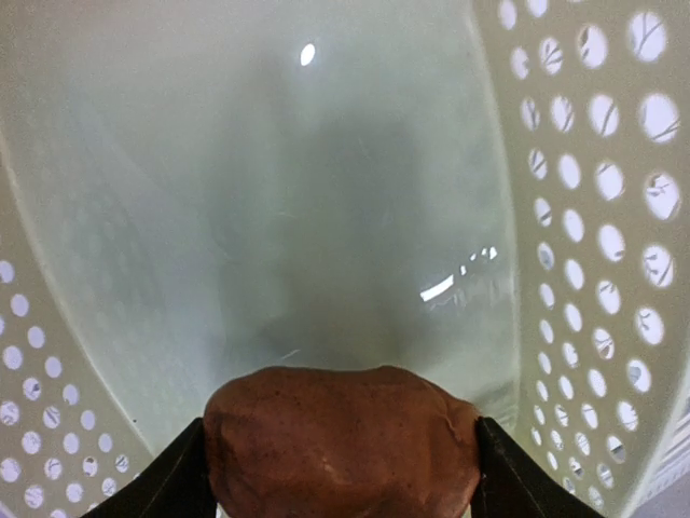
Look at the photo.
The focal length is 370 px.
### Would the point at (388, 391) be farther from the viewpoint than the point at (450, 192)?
No

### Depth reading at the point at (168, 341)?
The point at (168, 341) sits 13.6 centimeters from the camera.

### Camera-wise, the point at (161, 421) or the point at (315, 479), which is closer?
In the comparison between the point at (161, 421) and the point at (315, 479), the closer to the camera is the point at (315, 479).

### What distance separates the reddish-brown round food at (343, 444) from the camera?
From the lens, the reddish-brown round food at (343, 444) is about 7.2 centimeters away.

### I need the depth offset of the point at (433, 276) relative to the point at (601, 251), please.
The point at (433, 276) sits deeper in the scene than the point at (601, 251), by 5.3 centimeters.

